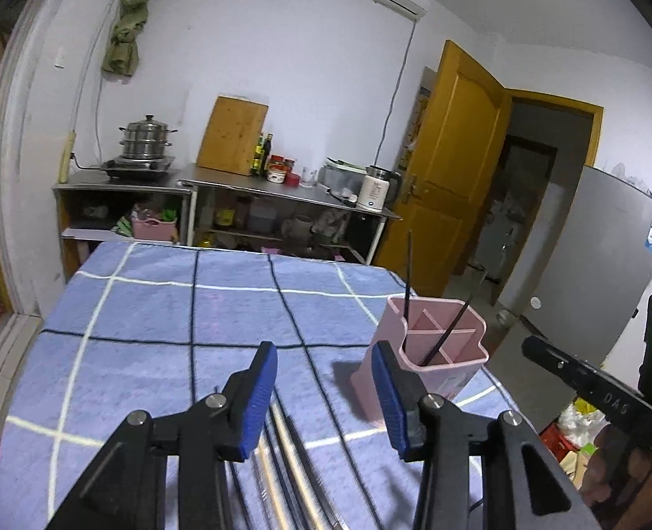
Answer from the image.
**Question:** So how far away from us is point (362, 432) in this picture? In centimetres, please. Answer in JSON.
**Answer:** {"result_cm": 28.3}

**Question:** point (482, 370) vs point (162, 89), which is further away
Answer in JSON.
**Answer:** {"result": "point (162, 89)"}

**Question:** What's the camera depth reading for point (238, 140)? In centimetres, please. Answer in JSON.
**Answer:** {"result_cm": 138.3}

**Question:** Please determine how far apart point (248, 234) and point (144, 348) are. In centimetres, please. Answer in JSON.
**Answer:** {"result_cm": 131.0}

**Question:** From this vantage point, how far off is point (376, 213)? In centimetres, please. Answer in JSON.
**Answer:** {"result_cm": 143.3}

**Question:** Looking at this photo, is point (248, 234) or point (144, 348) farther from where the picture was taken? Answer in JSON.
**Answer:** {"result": "point (248, 234)"}

